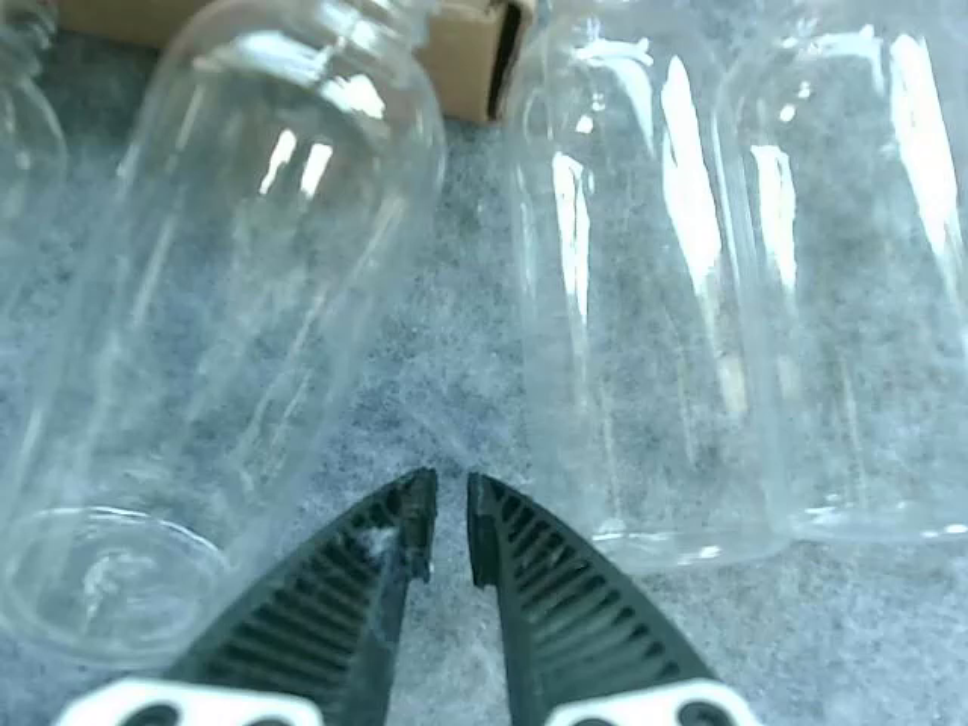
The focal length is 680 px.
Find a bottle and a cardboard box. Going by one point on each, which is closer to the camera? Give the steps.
Bottle: pixel (253, 241), depth ≈ 13.8 cm
Cardboard box: pixel (469, 56), depth ≈ 11.7 cm
Compare the depths: 11.7 < 13.8
Closer: cardboard box
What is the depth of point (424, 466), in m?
0.134
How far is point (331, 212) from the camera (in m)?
0.140
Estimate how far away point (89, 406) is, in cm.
13.1
